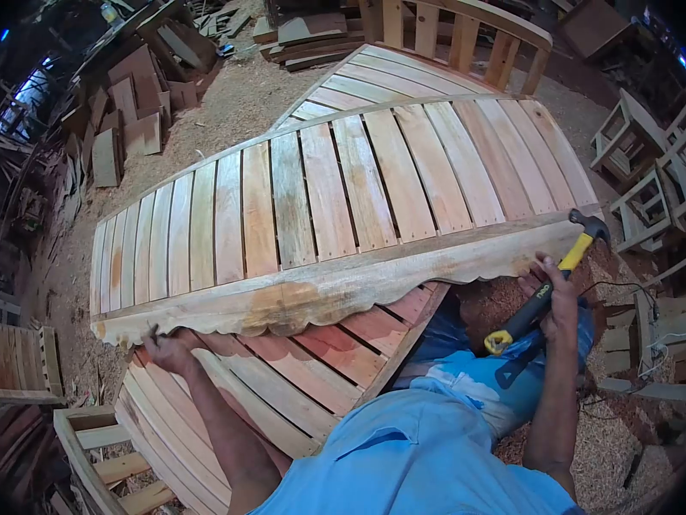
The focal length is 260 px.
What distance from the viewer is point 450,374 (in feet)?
1.567

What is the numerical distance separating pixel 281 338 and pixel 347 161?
0.395m

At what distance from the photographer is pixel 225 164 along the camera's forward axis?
1.965ft

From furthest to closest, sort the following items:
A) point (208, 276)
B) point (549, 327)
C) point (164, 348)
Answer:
point (208, 276), point (164, 348), point (549, 327)

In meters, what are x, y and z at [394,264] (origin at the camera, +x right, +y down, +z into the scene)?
(0.093, 0.013, 0.467)

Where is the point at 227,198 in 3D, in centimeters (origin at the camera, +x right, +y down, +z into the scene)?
(-27.1, -14.1, 56.7)

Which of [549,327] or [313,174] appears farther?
[313,174]

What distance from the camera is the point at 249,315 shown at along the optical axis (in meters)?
0.489

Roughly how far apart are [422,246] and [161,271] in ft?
2.013

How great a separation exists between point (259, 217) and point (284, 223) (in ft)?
0.210

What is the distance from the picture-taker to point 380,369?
1.549 ft

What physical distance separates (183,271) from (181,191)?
0.235 m

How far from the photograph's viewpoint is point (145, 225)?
1.975 ft

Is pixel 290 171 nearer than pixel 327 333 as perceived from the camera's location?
No

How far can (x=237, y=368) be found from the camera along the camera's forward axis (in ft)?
1.677

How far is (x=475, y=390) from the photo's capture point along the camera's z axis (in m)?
0.431

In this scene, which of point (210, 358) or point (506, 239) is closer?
point (506, 239)

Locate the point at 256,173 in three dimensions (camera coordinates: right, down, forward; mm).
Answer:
(-200, -196, 569)

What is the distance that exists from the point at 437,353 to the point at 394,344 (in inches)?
5.30

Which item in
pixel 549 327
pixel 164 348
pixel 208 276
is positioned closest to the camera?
pixel 549 327

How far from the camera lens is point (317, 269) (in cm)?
48.9

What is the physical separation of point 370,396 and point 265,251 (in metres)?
0.355

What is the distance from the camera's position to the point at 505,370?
40.7 centimetres
